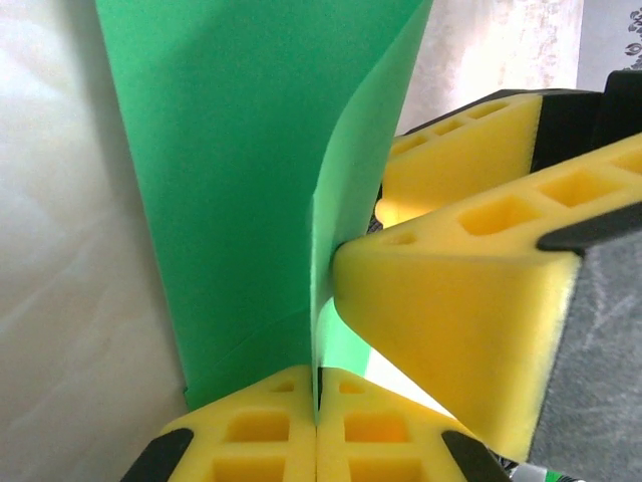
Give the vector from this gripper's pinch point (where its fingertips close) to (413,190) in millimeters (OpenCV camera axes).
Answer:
(27, -49, 16)

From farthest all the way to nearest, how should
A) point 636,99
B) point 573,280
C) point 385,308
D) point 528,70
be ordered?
1. point 528,70
2. point 636,99
3. point 385,308
4. point 573,280

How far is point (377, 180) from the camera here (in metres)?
0.085

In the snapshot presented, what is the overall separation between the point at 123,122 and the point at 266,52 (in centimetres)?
3.2

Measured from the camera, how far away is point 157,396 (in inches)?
3.02

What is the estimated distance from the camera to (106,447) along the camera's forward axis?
70 millimetres

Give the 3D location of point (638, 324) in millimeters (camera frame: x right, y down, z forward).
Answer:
(40, 10, 48)

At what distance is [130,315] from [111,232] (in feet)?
0.051

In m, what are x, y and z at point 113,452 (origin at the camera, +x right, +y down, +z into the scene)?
(-0.037, 0.038, 0.071)

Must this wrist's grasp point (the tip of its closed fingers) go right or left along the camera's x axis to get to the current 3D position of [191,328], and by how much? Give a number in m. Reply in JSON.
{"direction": "left", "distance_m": 0.026}

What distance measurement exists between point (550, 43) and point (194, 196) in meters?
0.343

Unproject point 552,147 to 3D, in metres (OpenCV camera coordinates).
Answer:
(0.066, -0.027, 0.108)

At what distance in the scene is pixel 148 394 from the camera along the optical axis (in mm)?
75

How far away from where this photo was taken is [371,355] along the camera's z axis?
14.4 centimetres

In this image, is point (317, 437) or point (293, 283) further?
point (293, 283)

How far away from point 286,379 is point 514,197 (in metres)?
0.056

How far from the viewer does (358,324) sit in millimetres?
74

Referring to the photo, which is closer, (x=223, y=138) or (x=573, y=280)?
(x=573, y=280)

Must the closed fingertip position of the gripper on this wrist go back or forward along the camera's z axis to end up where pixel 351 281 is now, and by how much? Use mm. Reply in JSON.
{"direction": "back", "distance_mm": 21}

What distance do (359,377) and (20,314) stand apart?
62 mm

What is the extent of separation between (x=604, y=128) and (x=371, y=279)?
0.085m

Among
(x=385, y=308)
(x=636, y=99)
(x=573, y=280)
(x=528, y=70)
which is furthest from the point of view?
(x=528, y=70)

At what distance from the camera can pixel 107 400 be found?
6.9 cm

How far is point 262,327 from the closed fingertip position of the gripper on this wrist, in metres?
0.020

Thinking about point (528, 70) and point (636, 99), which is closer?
point (636, 99)

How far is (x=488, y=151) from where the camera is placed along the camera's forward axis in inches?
4.22

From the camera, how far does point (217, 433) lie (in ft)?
0.209
